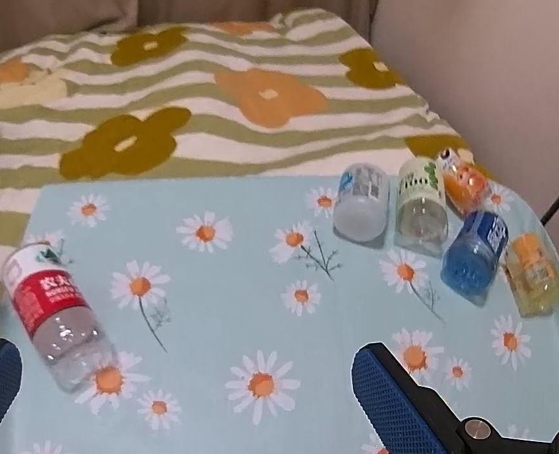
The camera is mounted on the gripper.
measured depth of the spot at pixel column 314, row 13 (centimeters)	136
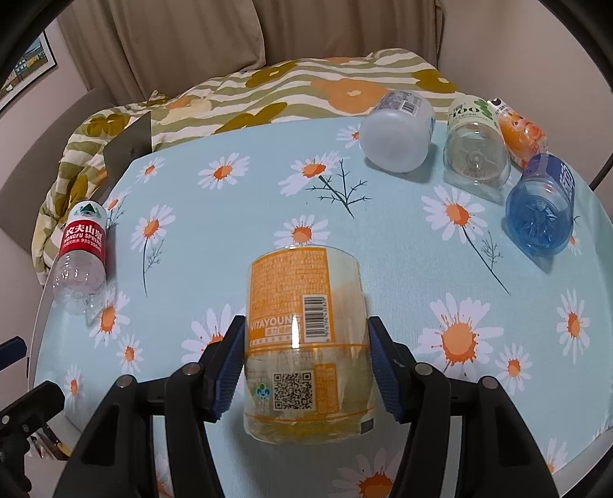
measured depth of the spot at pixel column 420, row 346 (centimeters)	12
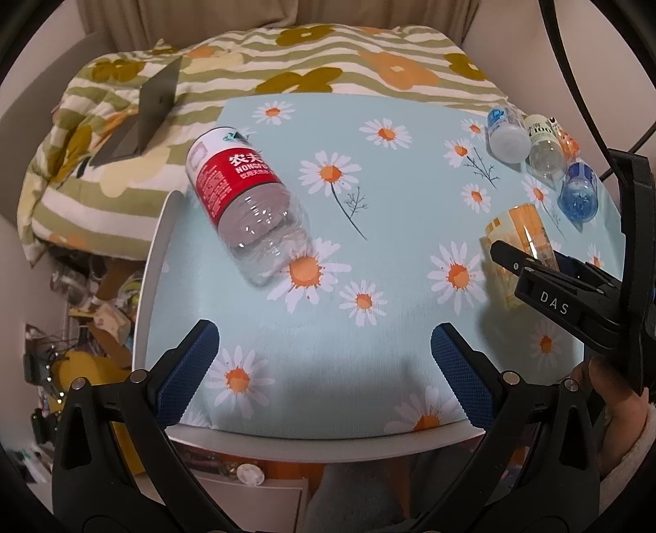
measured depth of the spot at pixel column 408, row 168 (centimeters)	25
